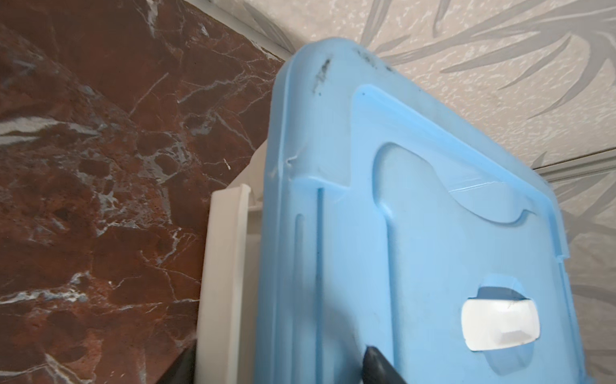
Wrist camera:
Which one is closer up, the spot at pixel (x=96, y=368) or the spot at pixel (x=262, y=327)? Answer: The spot at pixel (x=262, y=327)
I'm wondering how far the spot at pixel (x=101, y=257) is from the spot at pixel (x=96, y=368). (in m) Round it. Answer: About 0.07 m
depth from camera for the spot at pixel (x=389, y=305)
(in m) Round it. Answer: About 0.11 m
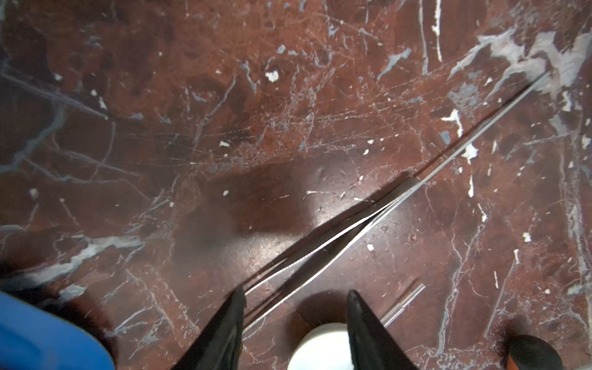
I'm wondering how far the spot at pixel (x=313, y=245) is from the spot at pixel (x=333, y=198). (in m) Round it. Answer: About 0.03 m
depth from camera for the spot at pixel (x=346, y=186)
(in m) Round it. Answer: About 0.13 m
